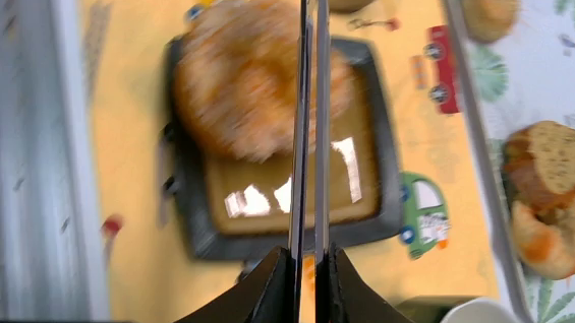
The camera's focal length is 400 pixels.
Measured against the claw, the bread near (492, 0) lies right.
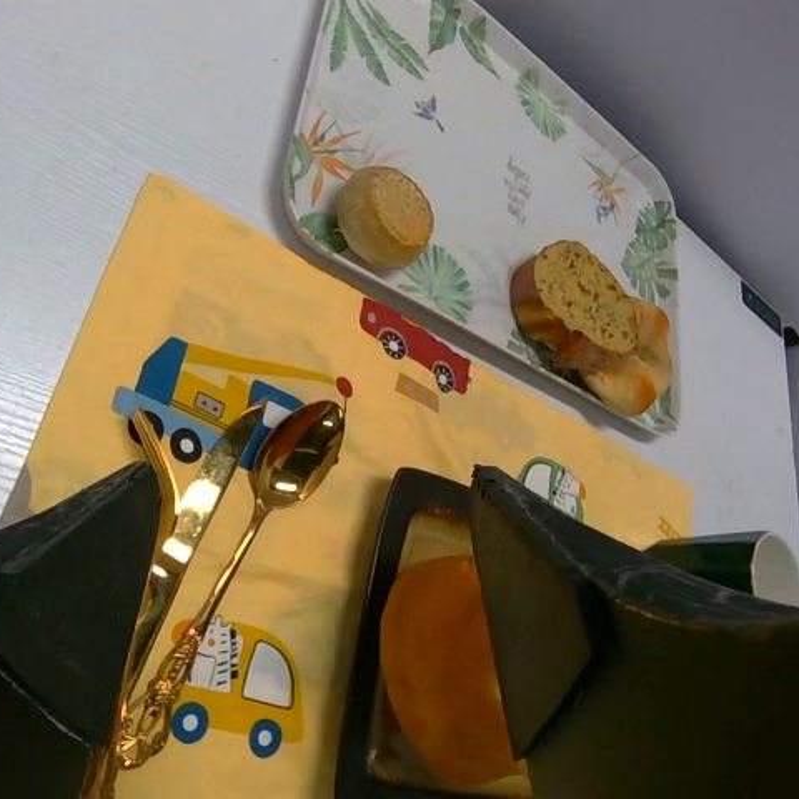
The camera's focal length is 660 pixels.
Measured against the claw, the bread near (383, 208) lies right.
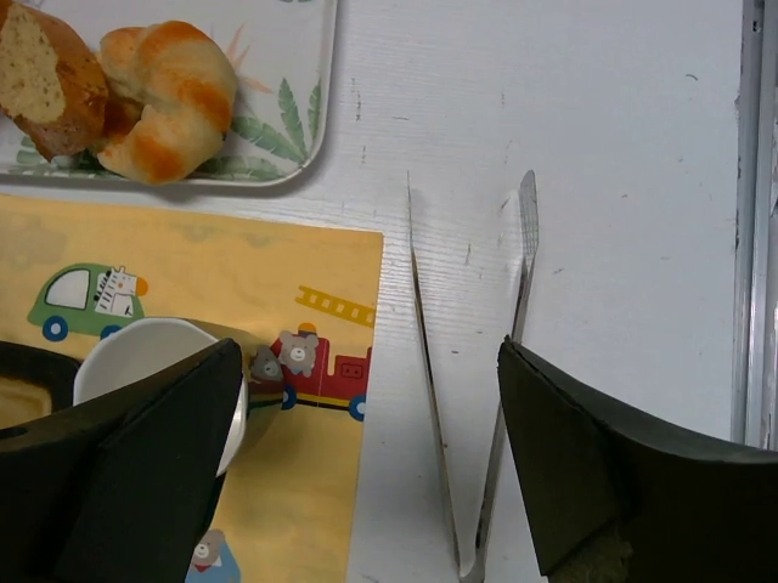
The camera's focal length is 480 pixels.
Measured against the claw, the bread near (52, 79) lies left.
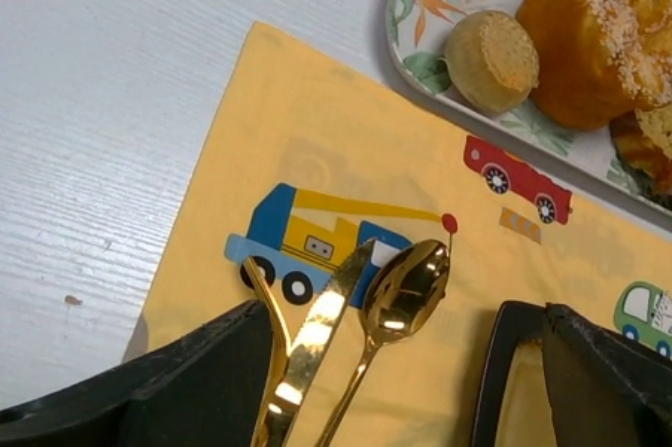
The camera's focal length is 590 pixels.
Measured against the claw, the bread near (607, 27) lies right.
